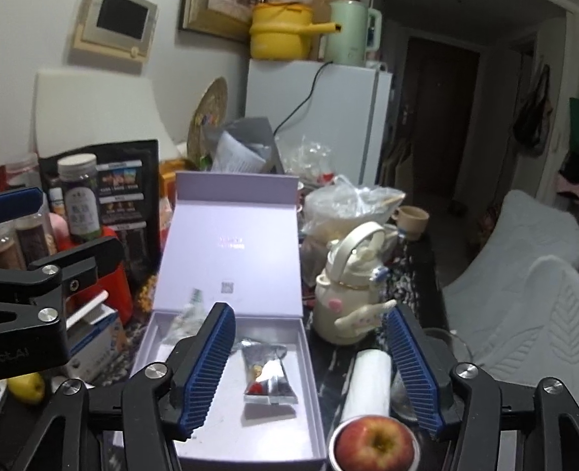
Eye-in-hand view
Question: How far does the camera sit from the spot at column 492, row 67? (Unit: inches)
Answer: Roughly 102.2 in.

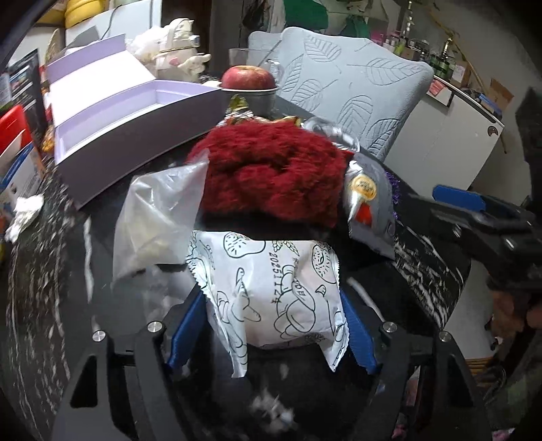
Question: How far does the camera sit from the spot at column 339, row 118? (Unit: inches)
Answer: Roughly 15.9 in.

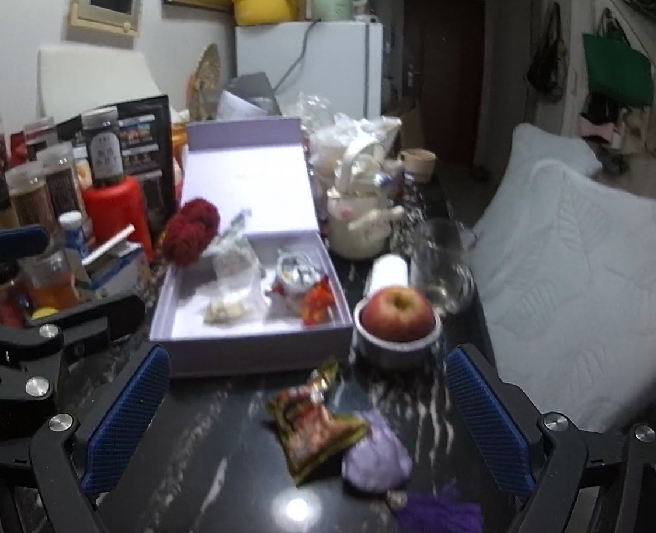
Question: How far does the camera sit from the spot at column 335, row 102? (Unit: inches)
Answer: Roughly 44.5 in.

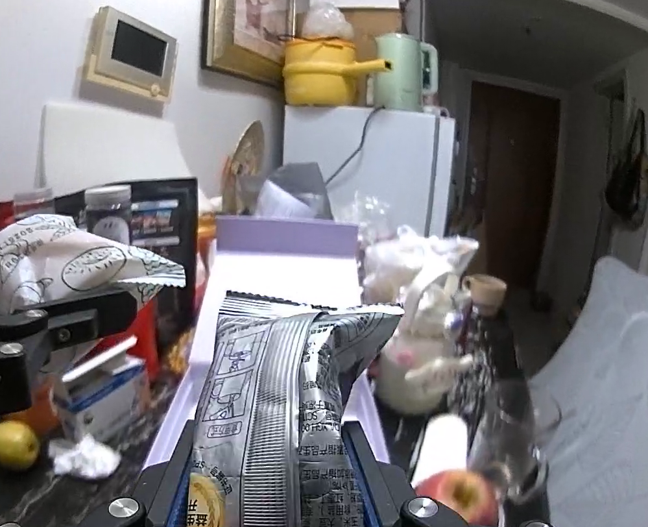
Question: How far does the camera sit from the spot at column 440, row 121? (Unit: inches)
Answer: Roughly 41.7 in.

